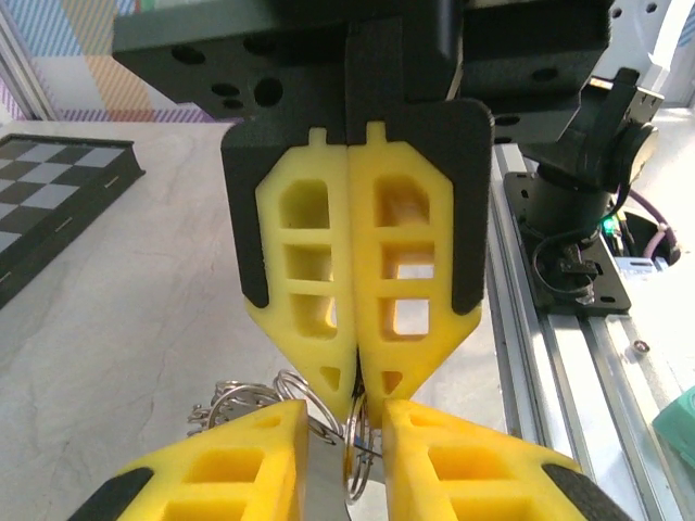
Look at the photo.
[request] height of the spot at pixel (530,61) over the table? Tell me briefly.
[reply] The spot at pixel (530,61) is 231 millimetres above the table.
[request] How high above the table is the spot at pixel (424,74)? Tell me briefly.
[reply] The spot at pixel (424,74) is 236 millimetres above the table.
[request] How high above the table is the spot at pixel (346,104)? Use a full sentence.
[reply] Relative to the table, the height of the spot at pixel (346,104) is 231 millimetres.
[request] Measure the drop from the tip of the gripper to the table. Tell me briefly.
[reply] The fingertips are 173 millimetres off the table.
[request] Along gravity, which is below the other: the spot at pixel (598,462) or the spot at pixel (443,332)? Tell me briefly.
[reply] The one that's lower is the spot at pixel (598,462).
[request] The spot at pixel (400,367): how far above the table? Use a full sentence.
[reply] Measured up from the table, the spot at pixel (400,367) is at 185 millimetres.
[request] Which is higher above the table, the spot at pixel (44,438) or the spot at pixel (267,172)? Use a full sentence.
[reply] Of the spot at pixel (44,438) and the spot at pixel (267,172), the spot at pixel (267,172) is higher.
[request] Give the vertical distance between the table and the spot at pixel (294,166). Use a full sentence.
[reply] Measured up from the table, the spot at pixel (294,166) is at 220 millimetres.
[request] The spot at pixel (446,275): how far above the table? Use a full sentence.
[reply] Relative to the table, the height of the spot at pixel (446,275) is 204 millimetres.
